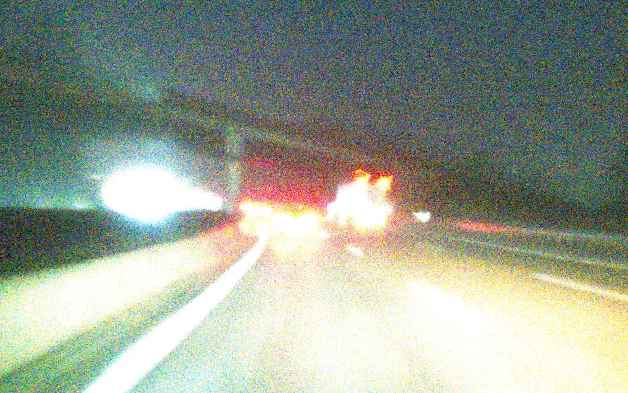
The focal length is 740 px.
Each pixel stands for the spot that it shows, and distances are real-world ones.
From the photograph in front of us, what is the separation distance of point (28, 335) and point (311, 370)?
2987 mm

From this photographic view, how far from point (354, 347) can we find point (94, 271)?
402 cm

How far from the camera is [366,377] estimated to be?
693 cm

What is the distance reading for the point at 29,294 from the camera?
7.85 meters

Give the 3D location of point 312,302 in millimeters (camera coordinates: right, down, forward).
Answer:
(-25, 1768, 12878)

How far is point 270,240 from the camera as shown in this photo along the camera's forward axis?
35335 millimetres

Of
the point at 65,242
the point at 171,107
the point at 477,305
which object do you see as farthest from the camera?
the point at 171,107

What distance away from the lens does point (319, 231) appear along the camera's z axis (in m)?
35.5

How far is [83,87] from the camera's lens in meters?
40.4

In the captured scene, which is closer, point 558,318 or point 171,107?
point 558,318

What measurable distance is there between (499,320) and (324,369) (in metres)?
4.48

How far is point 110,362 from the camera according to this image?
746 cm

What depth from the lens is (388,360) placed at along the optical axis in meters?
7.66

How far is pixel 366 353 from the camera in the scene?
27.0 ft

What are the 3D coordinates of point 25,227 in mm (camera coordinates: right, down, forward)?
(-4380, 445, 11224)

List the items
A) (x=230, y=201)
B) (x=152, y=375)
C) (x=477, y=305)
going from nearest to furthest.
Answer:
1. (x=152, y=375)
2. (x=477, y=305)
3. (x=230, y=201)

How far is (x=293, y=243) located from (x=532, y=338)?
2650cm

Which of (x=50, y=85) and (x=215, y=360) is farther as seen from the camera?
(x=50, y=85)

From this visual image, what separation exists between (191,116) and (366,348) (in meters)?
42.9

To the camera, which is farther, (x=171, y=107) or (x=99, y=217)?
(x=171, y=107)

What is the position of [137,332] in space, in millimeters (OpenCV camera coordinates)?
(-2242, 1641, 9348)

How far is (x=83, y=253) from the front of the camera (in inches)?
439

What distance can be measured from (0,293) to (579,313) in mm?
8567
